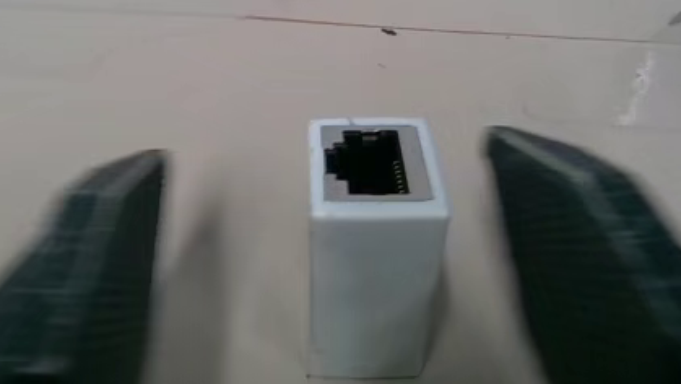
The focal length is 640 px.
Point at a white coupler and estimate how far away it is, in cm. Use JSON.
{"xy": [379, 241], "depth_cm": 7.8}
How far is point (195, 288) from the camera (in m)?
0.102
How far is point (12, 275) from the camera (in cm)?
7.0
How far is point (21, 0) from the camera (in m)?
0.199
